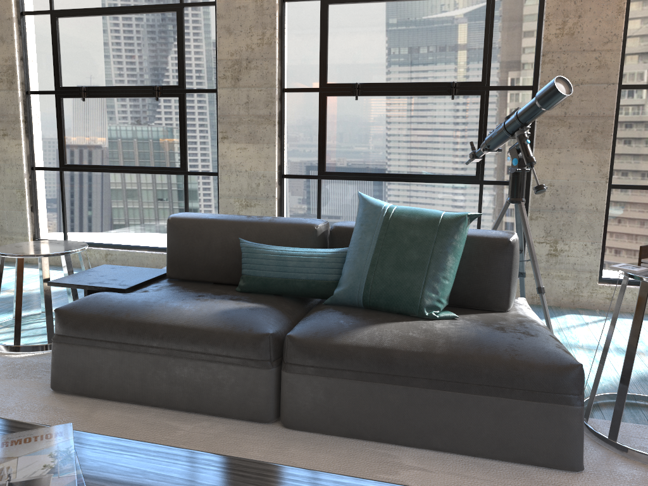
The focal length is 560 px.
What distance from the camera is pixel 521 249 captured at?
11.0 feet

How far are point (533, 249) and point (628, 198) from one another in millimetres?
1041

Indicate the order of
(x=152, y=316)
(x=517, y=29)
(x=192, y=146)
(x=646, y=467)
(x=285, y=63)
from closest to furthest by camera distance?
(x=646, y=467)
(x=152, y=316)
(x=517, y=29)
(x=285, y=63)
(x=192, y=146)

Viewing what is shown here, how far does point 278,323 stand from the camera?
2176 millimetres

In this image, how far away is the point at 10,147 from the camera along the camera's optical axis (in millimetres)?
4716

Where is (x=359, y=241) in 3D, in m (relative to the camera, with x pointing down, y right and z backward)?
(-0.01, 0.15, -2.29)

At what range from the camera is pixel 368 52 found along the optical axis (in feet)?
12.8

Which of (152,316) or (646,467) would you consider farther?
(152,316)

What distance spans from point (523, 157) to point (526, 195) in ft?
2.51

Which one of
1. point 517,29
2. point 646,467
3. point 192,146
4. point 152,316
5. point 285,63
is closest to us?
point 646,467

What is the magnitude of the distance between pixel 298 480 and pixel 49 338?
206 cm

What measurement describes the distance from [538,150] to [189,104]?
256 centimetres

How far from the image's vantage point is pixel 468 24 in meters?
3.71

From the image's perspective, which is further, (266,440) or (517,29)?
(517,29)

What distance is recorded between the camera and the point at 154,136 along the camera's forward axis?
4434 mm

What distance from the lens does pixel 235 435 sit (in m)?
2.00

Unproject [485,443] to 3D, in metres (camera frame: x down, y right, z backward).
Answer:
(0.67, 0.53, -1.86)

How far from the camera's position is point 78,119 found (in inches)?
181

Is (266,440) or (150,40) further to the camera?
(150,40)

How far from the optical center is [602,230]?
11.9ft

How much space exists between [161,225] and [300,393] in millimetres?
2892

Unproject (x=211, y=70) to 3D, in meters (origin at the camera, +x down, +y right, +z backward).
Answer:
(-1.30, -0.85, -4.22)

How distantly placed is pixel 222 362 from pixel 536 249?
2.48 meters
